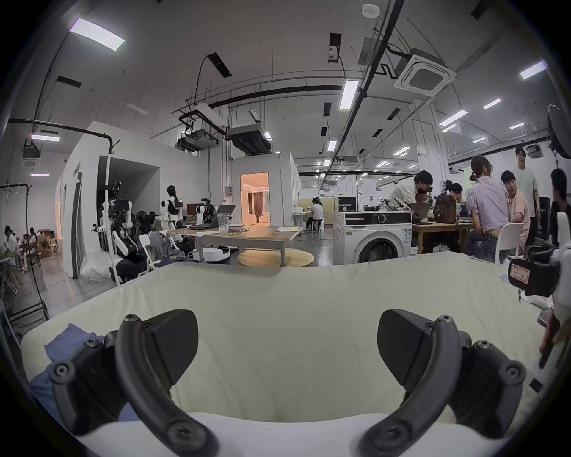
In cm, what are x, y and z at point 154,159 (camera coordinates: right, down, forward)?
(-356.9, -188.9, 345.9)

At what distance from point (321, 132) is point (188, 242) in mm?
7503

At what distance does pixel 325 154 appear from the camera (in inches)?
302.14

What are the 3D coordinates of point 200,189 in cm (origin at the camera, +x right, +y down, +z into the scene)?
(-298.5, -137.1, 537.6)

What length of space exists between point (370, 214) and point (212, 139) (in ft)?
18.90

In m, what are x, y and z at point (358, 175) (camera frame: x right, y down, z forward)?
(3.494, -2.552, 7.429)

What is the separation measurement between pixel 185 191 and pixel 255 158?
2.91 meters

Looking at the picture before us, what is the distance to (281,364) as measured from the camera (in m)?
0.27

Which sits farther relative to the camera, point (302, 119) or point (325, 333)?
point (302, 119)

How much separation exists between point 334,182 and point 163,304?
7.91 meters

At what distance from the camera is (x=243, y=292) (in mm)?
606

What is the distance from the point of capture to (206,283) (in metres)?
0.68

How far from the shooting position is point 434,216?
1.21 m

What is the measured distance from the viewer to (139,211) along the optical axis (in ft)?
11.04

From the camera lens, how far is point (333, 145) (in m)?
6.36

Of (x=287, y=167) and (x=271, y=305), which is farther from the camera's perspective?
(x=287, y=167)

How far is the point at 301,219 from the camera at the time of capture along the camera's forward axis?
640.0 cm

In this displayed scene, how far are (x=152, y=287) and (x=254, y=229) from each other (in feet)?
2.67

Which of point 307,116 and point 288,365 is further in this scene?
point 307,116

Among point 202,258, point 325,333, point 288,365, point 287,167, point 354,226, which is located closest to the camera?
point 288,365

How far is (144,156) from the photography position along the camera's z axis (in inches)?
122.81

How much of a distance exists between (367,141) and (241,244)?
30.091 feet

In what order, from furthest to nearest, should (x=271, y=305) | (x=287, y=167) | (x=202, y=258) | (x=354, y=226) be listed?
(x=287, y=167), (x=202, y=258), (x=354, y=226), (x=271, y=305)
